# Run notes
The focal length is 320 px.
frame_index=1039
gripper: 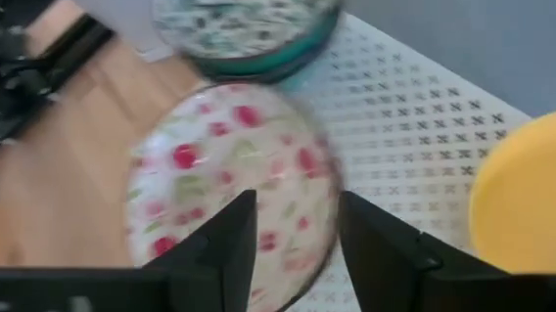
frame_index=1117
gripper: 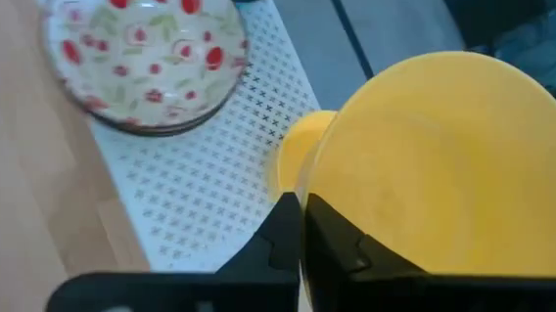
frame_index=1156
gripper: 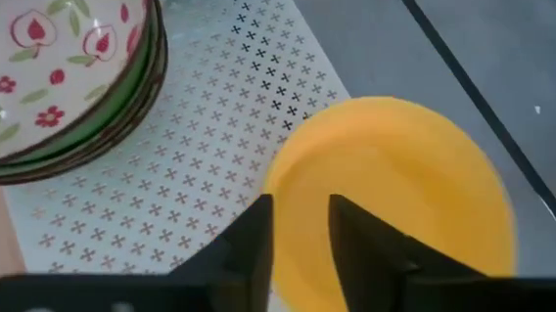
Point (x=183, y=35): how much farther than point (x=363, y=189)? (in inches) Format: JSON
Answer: {"result_in": 1.6}
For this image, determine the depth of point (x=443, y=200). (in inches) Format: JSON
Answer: {"result_in": 7.1}
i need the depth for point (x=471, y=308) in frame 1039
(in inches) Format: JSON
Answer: {"result_in": 1.9}
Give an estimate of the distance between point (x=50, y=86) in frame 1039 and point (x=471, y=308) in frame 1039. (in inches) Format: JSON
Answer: {"result_in": 26.1}
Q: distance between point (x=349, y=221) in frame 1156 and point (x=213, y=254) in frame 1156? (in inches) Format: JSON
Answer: {"result_in": 1.5}
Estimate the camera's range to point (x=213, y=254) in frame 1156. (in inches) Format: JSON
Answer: {"result_in": 2.5}
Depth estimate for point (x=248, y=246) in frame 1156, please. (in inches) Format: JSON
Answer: {"result_in": 2.7}
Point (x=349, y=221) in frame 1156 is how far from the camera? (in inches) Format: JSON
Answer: {"result_in": 3.3}
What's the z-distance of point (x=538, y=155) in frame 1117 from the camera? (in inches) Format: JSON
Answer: {"result_in": 5.6}
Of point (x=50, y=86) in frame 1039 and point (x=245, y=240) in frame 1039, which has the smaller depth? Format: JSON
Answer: {"result": "point (x=245, y=240) in frame 1039"}
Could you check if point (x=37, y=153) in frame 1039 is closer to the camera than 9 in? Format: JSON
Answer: {"result": false}
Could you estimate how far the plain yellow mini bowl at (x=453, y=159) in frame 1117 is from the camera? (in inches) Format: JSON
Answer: {"result_in": 6.2}
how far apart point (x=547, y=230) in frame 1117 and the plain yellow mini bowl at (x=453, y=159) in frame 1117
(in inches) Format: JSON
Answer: {"result_in": 1.9}
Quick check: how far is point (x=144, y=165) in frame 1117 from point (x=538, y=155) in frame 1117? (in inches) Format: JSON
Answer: {"result_in": 10.6}
